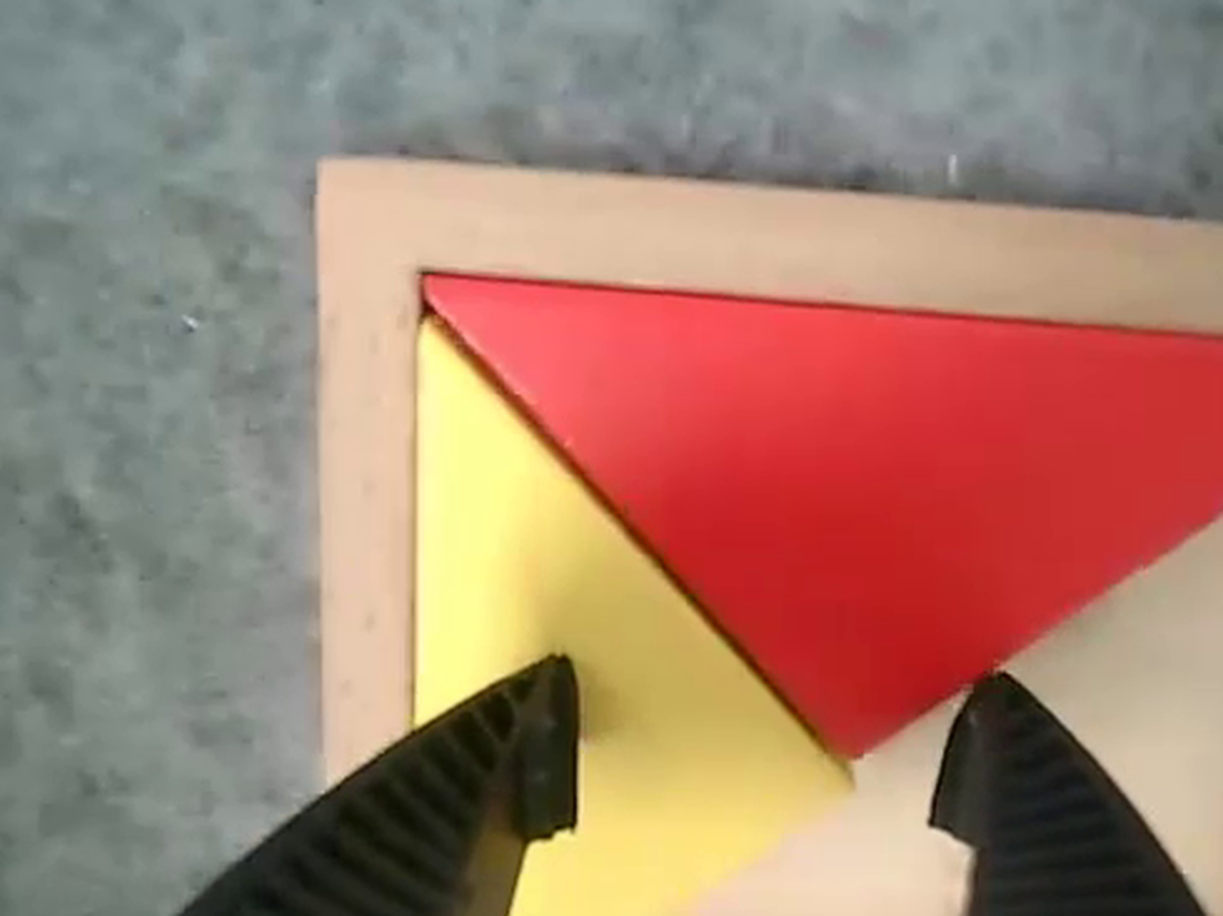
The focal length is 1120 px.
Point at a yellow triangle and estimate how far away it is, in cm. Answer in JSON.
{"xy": [700, 769], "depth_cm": 12.9}
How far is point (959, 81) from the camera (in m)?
0.111
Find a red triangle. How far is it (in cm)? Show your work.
Position in the image: (882, 495)
Edge pixels: (893, 731), (926, 315)
Apparent size = sqrt((926 - 893)**2 + (731 - 315)**2) = 417 px
Physical size ~ 4.7 cm
Distance = focal length * physical size / apparent size = 1120 * 4.7 / 417 = 12.6 cm
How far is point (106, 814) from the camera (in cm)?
14.1
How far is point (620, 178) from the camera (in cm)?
10.7
